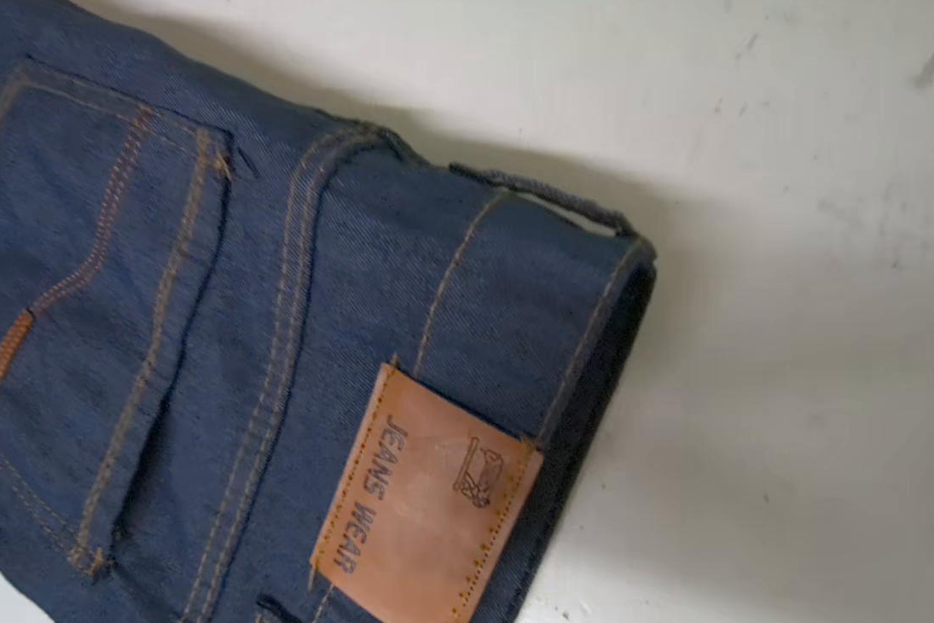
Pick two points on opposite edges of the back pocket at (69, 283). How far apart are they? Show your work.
Real size ≈ 15.5 cm
Endpoints: (4, 477), (132, 98)
Size in the image = sqrt((132 - 4)^2 + (477 - 98)^2) = 400 px
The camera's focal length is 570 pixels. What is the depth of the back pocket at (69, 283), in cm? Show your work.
Distance from the camera = focal length * real size / size in the image = 570 * 15.5 / 400 = 22.1 cm
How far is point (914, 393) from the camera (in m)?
0.147
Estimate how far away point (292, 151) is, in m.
0.173
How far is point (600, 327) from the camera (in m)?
0.150
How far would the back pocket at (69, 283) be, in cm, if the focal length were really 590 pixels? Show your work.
Distance from the camera = focal length * real size / size in the image = 590 * 15.5 / 400 = 22.9 cm
